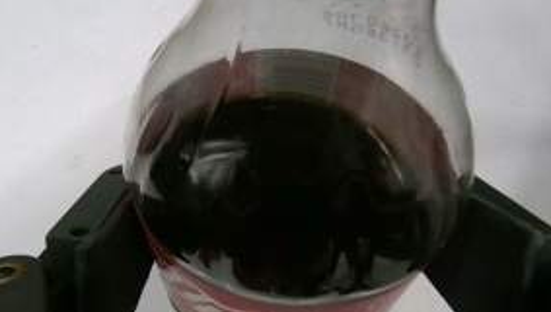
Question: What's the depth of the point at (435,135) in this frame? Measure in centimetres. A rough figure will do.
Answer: Relative to the camera, the point at (435,135) sits at a depth of 7 cm.

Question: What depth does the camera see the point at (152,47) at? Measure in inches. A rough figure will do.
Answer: From the viewpoint of this photo, the point at (152,47) is 13 in away.

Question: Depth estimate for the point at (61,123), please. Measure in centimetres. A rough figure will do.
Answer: Seen from the camera, the point at (61,123) lies at a depth of 27 cm.

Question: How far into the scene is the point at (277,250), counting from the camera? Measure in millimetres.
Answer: From the viewpoint of this photo, the point at (277,250) is 68 mm away.

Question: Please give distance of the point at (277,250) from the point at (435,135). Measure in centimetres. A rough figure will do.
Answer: The distance of the point at (277,250) from the point at (435,135) is about 3 cm.

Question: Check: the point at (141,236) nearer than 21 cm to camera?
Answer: Yes.

